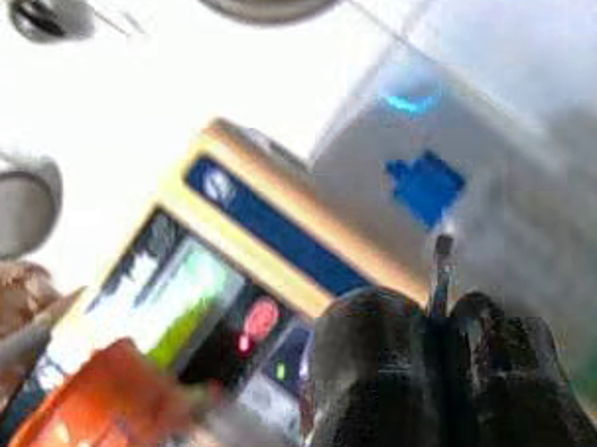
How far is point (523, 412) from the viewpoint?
69 mm

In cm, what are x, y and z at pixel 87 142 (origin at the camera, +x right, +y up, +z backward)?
(-15.1, 5.6, -59.7)

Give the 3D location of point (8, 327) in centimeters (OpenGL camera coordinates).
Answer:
(-16.7, -6.2, -47.5)

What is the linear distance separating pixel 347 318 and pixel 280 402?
0.297 m

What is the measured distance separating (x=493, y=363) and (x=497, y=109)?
1.592 ft

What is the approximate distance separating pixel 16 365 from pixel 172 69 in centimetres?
25.5

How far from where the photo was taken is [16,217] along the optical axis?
0.586 metres

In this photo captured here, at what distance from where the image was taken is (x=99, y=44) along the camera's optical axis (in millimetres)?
595

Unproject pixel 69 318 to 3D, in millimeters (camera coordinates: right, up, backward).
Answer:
(-111, -48, -399)

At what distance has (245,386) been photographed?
38.3 centimetres

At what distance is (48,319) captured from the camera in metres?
0.414

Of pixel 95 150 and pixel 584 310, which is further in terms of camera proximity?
pixel 95 150

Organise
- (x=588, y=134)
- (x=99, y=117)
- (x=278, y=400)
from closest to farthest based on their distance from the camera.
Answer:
1. (x=278, y=400)
2. (x=588, y=134)
3. (x=99, y=117)

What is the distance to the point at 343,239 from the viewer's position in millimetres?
374

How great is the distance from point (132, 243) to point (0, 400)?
0.119 m

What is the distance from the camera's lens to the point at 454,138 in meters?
0.546

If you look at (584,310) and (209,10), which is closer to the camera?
(584,310)

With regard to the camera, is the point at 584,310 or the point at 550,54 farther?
the point at 550,54

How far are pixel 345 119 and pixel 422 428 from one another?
504mm

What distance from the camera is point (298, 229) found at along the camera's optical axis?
377 millimetres

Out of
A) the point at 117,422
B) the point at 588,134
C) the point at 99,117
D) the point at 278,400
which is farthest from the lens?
the point at 99,117

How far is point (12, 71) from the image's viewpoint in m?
0.606
